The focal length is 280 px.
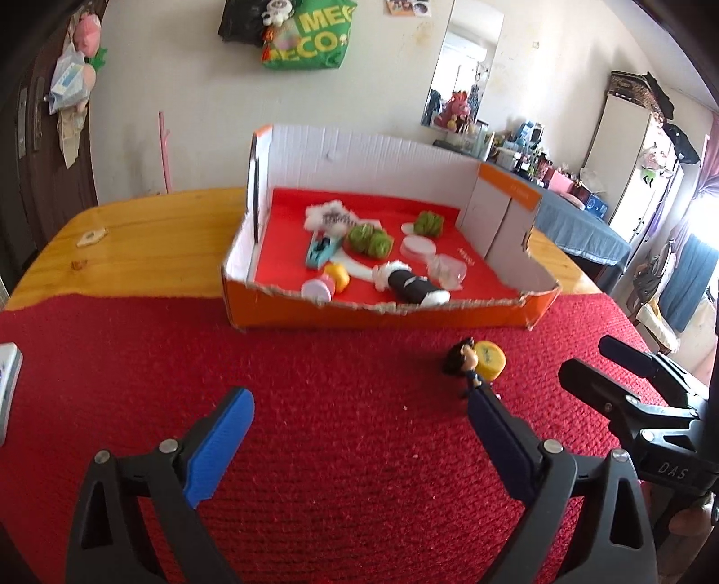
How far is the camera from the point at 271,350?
0.18 m

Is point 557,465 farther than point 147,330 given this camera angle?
No

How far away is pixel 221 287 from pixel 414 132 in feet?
3.96

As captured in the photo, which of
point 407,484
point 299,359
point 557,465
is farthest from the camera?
point 299,359

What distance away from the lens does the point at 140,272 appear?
21.3 centimetres

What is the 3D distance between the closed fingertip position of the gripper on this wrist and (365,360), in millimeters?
53

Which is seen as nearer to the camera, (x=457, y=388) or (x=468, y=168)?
(x=457, y=388)

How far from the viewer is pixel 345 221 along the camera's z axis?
30.2cm

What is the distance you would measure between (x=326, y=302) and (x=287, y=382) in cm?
5.6

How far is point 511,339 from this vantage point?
0.22 metres

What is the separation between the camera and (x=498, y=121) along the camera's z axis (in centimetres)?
100.3

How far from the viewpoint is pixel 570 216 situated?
30.34 inches

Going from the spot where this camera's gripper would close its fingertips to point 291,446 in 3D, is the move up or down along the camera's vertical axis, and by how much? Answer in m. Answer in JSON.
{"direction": "down", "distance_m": 0.041}

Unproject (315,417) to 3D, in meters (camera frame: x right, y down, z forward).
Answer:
(-0.024, 0.064, 0.147)

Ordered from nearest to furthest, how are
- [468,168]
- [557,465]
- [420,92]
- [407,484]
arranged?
1. [557,465]
2. [407,484]
3. [468,168]
4. [420,92]

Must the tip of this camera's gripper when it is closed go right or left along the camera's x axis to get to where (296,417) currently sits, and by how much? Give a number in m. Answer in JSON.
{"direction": "left", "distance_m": 0.034}

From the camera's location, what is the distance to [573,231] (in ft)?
2.67

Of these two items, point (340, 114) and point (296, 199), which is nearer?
point (296, 199)

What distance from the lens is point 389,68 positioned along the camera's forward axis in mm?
844

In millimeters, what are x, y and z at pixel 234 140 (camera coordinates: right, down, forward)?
(-534, -717, 956)

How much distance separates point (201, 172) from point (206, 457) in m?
1.33

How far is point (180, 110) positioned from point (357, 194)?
1.10 metres

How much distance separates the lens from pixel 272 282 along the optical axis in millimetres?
220

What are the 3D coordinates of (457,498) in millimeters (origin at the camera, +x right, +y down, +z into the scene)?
(56, 107, 119)

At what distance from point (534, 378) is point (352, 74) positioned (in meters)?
1.23

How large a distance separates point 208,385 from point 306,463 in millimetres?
76

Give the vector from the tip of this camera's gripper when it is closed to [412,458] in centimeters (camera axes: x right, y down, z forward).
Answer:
(3.1, 5.1, 0.5)
